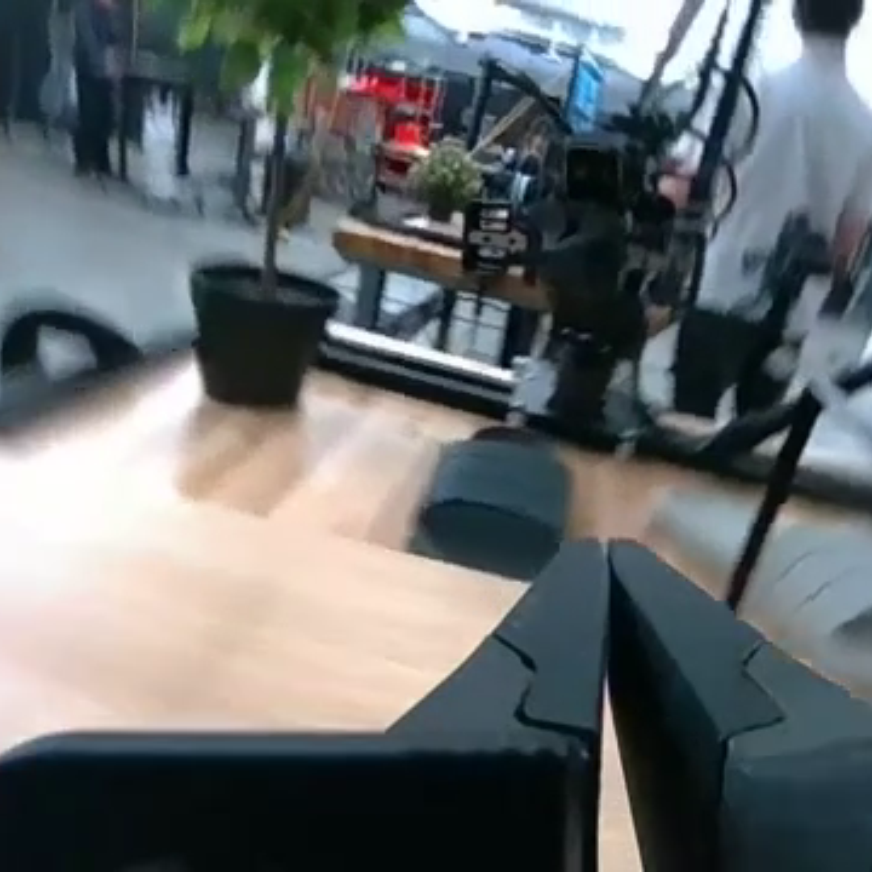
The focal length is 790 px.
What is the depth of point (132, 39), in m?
4.12
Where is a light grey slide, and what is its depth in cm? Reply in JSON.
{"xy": [839, 601], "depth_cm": 49.7}
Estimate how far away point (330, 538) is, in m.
0.40
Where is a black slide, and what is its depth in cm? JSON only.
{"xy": [500, 488], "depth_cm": 51.7}
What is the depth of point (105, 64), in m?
4.12
